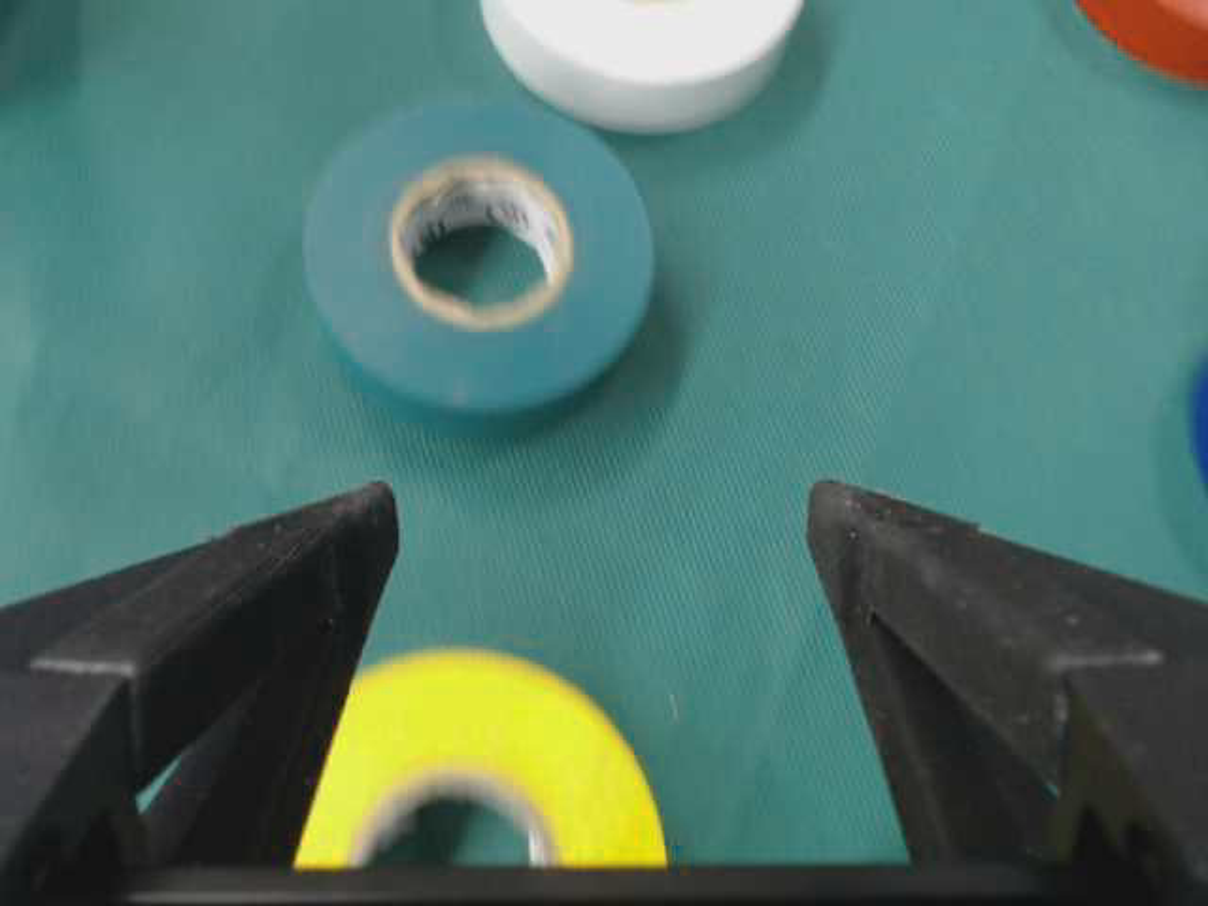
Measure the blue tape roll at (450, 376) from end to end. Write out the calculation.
True size ≈ 7.1 cm
Edges: (306, 266), (652, 266)
Apparent size = 652 - 306 = 346 px
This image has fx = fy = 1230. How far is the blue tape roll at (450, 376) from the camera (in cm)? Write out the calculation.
Depth = focal length × true size / apparent size = 1230 × 7.1 / 346 = 25.2 cm
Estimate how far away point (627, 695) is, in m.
0.244
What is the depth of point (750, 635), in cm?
25.1
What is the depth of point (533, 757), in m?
0.220
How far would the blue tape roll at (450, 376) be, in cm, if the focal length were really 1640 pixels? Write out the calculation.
Depth = focal length × true size / apparent size = 1640 × 7.1 / 346 = 33.7 cm
